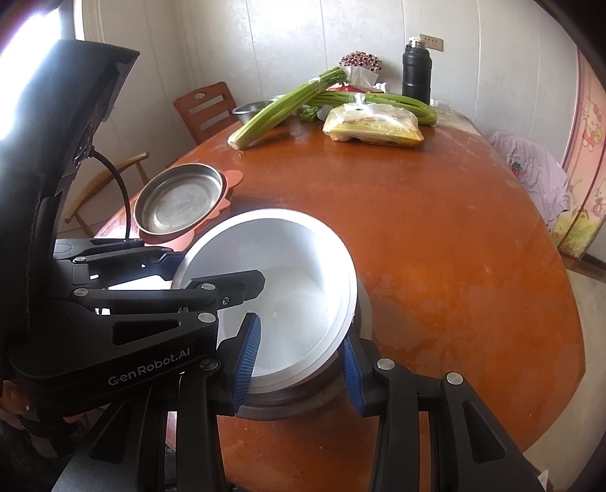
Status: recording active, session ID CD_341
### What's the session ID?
The session ID is CD_341.

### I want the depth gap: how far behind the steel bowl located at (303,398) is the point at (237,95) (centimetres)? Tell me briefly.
About 101.2cm further away.

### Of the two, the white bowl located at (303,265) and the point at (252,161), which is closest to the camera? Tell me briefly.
Should be the white bowl located at (303,265).

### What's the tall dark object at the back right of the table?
A black bottle

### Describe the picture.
A black gripper with blue fingertips holds a white bowl over a shiny reddish-brown table, with metal bowls, celery, a plastic bag of yellowish food and a black bottle further back.

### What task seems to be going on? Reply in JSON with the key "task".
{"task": "moving a white bowl with a gripper at a table"}

